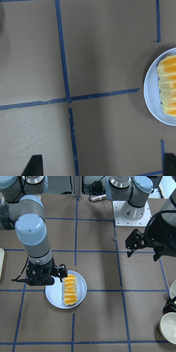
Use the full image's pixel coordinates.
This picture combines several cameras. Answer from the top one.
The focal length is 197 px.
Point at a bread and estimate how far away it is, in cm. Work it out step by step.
Pixel: (171, 92)
Edges: (169, 55), (175, 116)
Apparent size = √((175 − 169)² + (116 − 55)²) = 61 px
Physical size ≈ 15.0 cm
Depth = focal length × physical size / apparent size = 197 × 15.0 / 61 = 48.4 cm
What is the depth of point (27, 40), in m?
0.452
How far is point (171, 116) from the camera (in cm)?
52.6
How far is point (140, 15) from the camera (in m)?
0.483
